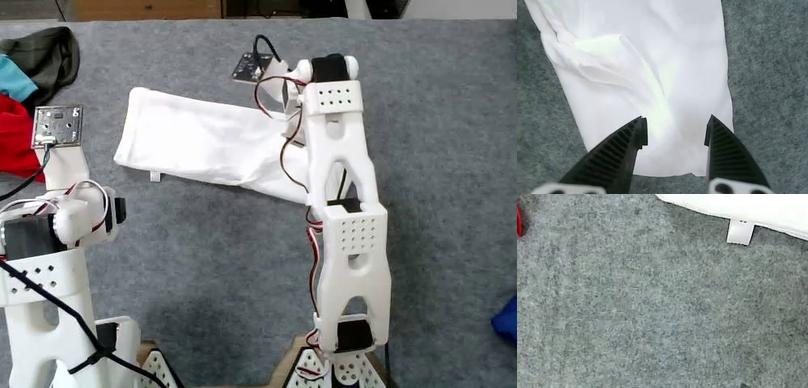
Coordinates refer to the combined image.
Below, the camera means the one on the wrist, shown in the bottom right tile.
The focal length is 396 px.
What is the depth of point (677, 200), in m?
0.237
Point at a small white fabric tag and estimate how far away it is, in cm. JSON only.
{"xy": [740, 231], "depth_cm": 24.3}
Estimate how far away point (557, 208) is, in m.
0.255
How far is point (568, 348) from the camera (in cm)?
25.2
